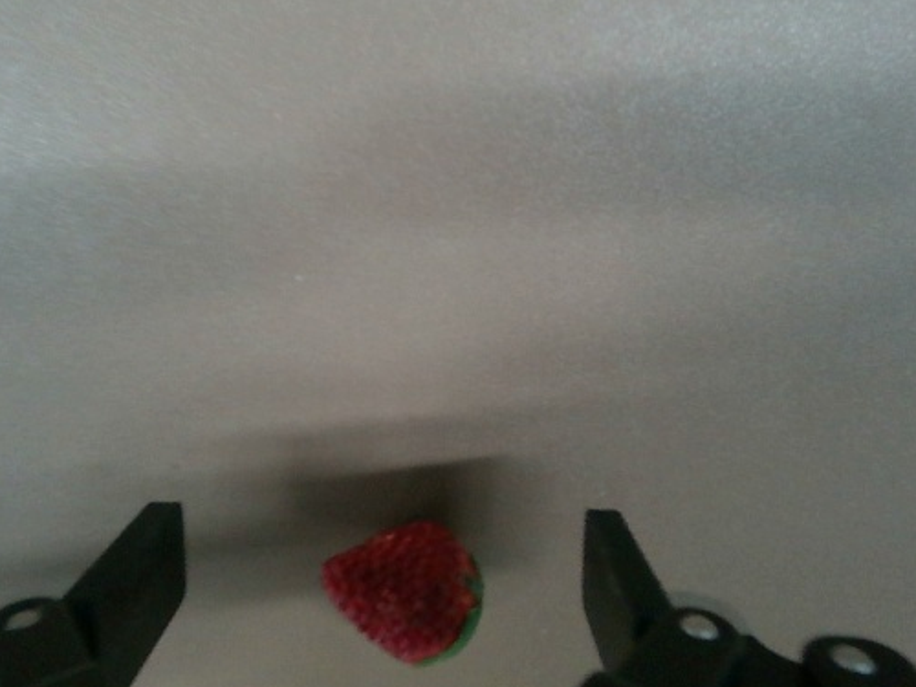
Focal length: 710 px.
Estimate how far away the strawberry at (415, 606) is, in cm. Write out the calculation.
Physical span ≈ 3.1 cm
Edge pixels: (378, 534), (441, 656)
Apparent span = √((441 − 378)² + (656 − 534)²) = 137 px
Depth = focal length × physical span / apparent span = 710 × 3.1 / 137 = 16.1 cm
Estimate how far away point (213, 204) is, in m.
0.16
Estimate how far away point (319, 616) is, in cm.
18.4
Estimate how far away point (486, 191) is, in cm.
16.5
